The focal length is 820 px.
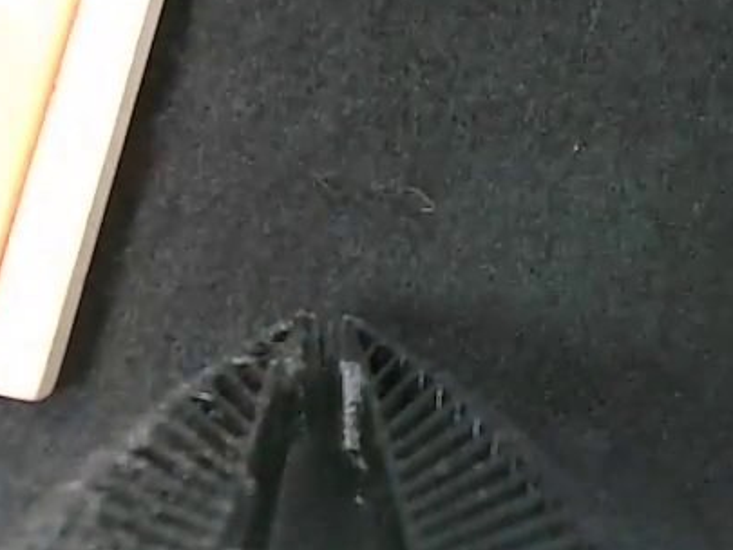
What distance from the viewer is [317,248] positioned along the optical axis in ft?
0.446

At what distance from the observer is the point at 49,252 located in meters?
0.130

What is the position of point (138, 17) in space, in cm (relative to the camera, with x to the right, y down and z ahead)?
(-3.7, -4.2, 13.1)

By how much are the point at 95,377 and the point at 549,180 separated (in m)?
0.081

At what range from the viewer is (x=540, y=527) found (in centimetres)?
9.1

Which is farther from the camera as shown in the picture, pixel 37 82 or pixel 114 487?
pixel 37 82

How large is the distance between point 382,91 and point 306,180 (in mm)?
20

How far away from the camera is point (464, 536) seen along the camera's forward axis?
90 millimetres

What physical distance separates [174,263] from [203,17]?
0.041m

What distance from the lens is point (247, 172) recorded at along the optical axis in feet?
0.443

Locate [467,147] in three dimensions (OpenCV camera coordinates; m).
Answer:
(0.017, -0.022, 0.137)

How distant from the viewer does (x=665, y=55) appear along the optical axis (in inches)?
5.51

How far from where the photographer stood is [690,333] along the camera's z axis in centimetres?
14.1

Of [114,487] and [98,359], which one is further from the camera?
[98,359]

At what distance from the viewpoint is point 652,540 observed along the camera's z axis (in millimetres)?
141

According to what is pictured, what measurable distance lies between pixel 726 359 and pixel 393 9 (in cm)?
8.2

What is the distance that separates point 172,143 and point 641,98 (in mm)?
80

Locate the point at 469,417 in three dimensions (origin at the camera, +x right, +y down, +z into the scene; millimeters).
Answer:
(13, 18, 107)

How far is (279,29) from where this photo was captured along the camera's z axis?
134mm

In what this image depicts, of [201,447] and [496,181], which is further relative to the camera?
[496,181]

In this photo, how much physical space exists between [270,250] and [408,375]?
0.035m
